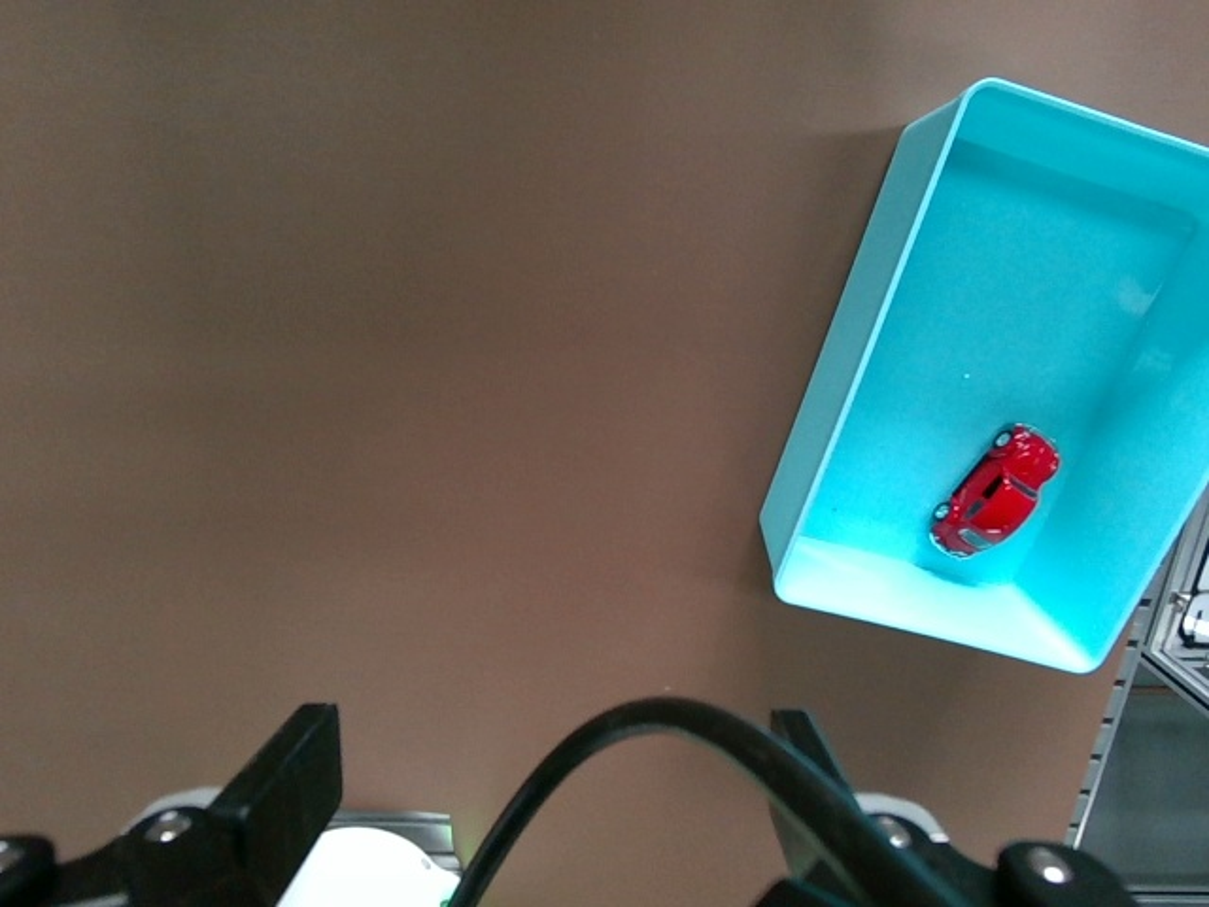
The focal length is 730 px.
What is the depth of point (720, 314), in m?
0.507
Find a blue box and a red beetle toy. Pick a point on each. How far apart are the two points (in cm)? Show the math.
Blue box: pixel (1026, 288), depth: about 50.8 cm
Red beetle toy: pixel (992, 501), depth: about 53.1 cm
Difference across the image: about 15.1 cm
Depth difference = 53.1 - 50.8 = 2.3 cm
Straight-line distance = sqrt(difference across the image^2 + depth difference^2) = sqrt(15.1^2 + 2.3^2) = 15.3 cm
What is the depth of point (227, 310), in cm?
50.1
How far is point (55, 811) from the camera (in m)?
0.640
